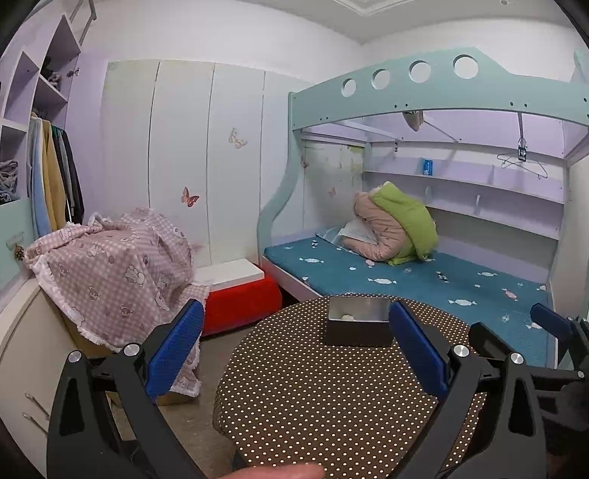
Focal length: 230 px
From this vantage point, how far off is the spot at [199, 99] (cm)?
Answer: 123.8 cm
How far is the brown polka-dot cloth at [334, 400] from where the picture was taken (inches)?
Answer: 12.0 in
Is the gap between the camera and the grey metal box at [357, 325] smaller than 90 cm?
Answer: Yes
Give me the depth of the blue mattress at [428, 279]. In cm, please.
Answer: 126.2 cm
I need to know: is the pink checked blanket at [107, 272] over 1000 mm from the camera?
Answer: No
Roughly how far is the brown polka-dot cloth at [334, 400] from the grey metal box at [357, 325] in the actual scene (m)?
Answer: 0.165 m
